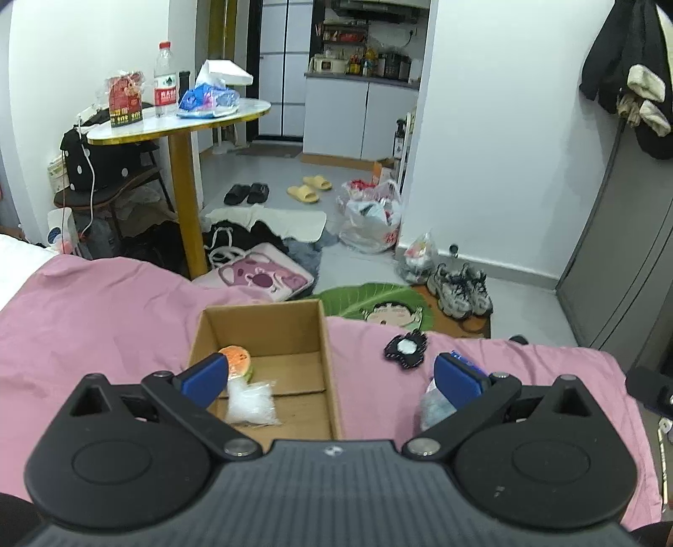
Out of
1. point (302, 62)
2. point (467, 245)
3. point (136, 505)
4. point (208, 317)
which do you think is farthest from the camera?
point (302, 62)

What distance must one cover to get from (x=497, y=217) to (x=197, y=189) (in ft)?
5.191

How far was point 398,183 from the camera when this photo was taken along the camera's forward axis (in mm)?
1507

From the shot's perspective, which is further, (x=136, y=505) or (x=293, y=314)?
(x=293, y=314)

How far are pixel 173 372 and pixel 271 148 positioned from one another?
9.087 feet

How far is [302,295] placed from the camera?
120.8 cm

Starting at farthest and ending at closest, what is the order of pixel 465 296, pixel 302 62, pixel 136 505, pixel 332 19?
1. pixel 302 62
2. pixel 332 19
3. pixel 465 296
4. pixel 136 505

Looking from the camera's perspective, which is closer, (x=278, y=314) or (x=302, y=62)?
(x=278, y=314)

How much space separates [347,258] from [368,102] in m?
1.426

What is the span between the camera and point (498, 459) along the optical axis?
0.050m

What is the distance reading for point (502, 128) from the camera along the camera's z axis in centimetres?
100.9

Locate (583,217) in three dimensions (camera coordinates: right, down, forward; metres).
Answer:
(1.206, -0.303, 1.115)

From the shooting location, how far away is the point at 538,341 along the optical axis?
1.097m

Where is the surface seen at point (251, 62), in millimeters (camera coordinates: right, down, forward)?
(-767, -2085, 2389)

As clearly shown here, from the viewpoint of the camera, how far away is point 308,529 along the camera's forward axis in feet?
0.127

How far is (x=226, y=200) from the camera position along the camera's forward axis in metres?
1.790

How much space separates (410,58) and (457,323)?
2.205 m

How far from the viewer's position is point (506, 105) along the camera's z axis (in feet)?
3.096

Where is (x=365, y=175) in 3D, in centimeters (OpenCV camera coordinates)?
(26.0, -79.9, 227.7)

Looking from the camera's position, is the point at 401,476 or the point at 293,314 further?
the point at 293,314

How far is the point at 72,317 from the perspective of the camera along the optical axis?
0.426m

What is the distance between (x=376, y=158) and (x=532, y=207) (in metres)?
1.472

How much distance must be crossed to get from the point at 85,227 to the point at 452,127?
1567mm
